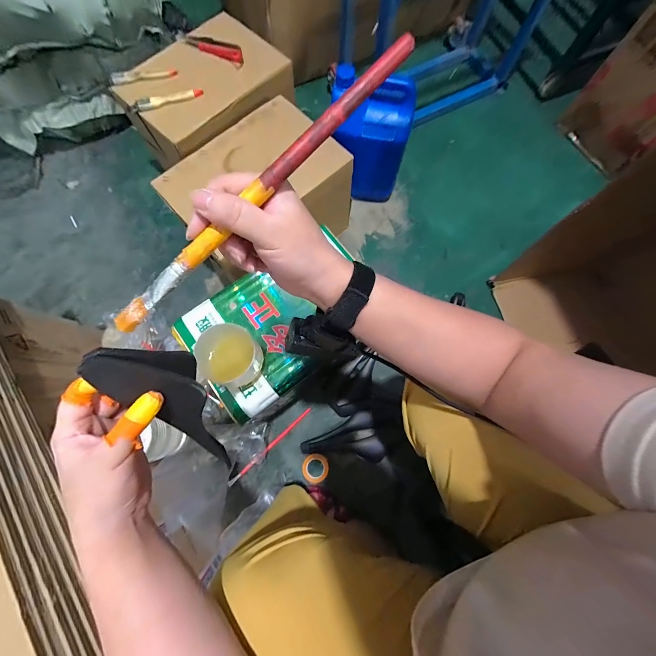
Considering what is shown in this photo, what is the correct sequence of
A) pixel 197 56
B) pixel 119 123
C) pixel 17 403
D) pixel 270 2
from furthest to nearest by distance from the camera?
pixel 119 123 → pixel 270 2 → pixel 197 56 → pixel 17 403

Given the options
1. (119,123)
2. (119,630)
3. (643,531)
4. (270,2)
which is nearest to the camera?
(643,531)

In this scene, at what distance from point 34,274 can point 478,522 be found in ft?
3.738

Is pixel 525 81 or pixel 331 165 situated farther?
pixel 525 81

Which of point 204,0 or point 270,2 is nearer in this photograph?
point 270,2

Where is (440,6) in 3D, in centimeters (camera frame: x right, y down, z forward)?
(38.1, -108.5, 95.6)

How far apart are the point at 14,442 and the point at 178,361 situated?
285 millimetres

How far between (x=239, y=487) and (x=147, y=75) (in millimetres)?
971

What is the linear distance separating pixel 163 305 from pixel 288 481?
553 millimetres

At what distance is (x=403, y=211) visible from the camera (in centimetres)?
85.5

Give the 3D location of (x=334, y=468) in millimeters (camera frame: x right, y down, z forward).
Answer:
(15, 331, 664)

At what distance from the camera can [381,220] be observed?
846 mm

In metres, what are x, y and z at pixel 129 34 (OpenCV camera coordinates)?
(-0.509, -0.752, 0.725)

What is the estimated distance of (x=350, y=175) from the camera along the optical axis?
0.638m

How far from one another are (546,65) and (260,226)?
128.4cm

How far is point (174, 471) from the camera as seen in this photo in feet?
1.696

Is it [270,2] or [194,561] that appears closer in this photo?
[194,561]

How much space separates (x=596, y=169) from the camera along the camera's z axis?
96.7 cm

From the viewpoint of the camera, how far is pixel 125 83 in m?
0.633

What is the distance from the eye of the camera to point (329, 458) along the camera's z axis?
0.676 m

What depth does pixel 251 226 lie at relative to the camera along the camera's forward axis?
192 mm

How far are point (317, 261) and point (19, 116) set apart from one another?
116.3 centimetres

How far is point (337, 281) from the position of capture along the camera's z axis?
0.235 m
